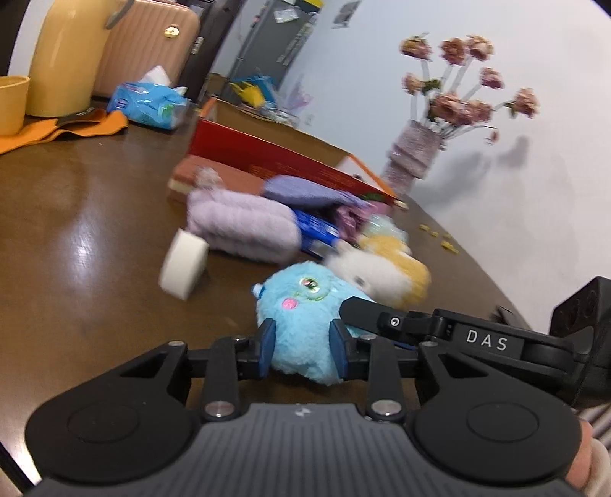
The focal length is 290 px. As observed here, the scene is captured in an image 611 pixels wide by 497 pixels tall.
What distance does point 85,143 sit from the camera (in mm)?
276

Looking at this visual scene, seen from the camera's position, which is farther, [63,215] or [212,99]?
[212,99]

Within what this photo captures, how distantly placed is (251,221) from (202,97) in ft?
15.44

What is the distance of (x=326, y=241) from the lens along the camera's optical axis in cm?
30.8

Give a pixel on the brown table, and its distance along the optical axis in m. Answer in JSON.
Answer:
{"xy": [95, 229], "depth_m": 0.189}

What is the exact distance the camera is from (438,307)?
0.37m

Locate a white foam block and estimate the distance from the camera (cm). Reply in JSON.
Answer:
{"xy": [183, 267], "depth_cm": 17.9}

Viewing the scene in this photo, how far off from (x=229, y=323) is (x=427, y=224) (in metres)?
0.72

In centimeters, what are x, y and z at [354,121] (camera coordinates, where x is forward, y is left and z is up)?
(148.8, -28.3, 76.4)

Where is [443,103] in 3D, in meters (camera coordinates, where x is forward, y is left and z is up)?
(0.555, -0.333, 0.364)

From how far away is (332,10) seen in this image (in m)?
2.01

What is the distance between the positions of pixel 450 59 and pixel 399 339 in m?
0.72

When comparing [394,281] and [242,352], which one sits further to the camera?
[394,281]

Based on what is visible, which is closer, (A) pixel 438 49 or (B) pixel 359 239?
(B) pixel 359 239

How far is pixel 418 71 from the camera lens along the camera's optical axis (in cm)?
107.7

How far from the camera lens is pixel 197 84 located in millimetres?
3810

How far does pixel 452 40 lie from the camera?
48.2cm

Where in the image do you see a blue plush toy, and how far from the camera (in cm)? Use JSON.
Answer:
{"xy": [305, 306], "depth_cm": 15.3}

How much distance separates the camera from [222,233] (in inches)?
8.89

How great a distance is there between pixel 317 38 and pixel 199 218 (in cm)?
287.7
